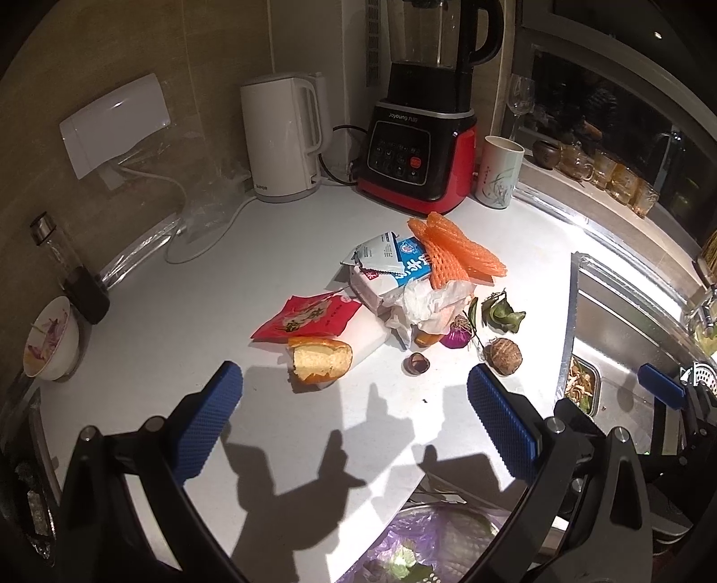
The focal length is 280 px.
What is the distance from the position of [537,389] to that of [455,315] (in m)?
0.144

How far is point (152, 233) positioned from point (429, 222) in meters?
0.509

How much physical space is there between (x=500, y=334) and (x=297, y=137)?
0.462 m

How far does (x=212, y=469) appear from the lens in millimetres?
211

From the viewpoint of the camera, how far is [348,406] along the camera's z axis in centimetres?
26.4

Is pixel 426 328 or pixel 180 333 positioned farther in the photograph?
pixel 180 333

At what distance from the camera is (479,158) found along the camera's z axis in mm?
492

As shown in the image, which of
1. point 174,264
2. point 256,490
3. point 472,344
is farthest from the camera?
point 174,264

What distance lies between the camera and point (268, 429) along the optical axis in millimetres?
246

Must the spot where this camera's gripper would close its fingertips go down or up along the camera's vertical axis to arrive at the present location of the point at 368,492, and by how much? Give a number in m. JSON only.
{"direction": "down", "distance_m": 0.149}

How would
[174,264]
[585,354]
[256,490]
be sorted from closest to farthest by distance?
[256,490]
[174,264]
[585,354]

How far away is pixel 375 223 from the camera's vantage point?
1.535ft

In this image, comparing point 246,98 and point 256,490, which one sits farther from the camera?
point 246,98

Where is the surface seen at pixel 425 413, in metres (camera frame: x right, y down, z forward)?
(0.074, 0.124, 0.255)

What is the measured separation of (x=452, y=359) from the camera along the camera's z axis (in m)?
0.295

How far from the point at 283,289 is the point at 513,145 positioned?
0.527m

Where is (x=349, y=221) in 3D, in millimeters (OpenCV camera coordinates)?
(-7, -122, 472)

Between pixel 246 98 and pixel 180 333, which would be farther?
pixel 246 98

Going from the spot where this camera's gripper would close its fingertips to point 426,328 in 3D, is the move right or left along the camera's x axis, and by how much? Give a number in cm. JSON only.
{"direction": "right", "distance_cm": 7.6}

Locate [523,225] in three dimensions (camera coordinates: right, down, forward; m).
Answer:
(0.342, -0.133, 0.469)

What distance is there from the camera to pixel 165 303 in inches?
14.14

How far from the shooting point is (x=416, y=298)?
276mm

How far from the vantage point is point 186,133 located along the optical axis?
379 millimetres

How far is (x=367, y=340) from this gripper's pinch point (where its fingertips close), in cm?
16.6

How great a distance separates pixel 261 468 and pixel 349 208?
440 millimetres

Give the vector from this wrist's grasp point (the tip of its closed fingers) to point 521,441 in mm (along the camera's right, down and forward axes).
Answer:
(53, 12, -65)

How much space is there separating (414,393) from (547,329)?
0.707 ft
